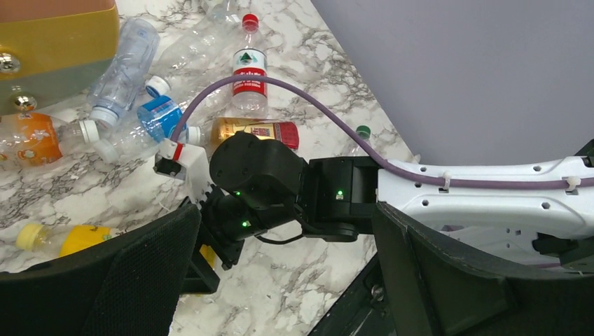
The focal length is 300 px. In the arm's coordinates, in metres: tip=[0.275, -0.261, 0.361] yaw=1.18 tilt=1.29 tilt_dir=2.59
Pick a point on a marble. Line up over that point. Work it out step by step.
Marble: pixel (287, 281)
Spot straight below the gripper: (173, 263)
Error right in the picture ≈ 0.185 m
Error up in the picture ≈ -0.023 m
Picture right, in the arm's axes = (cos(yaw), sin(yaw)) = (cos(1.18), sin(1.18)) = (0.381, 0.925)
Picture up, in the arm's axes = (-sin(yaw), cos(yaw)) = (-0.925, 0.381)
Move = error right * picture right + error up * picture up = 0.185 * (0.381, 0.925) + (-0.023) * (-0.925, 0.381) = (0.092, 0.162) m
Target = tip + move = (0.275, -0.261) + (0.092, 0.162) = (0.367, -0.099) m
Distance to move = sqrt(0.092^2 + 0.162^2) = 0.186 m
Lined up before moving (within 0.02 m)? 0.186 >= 0.02, so no
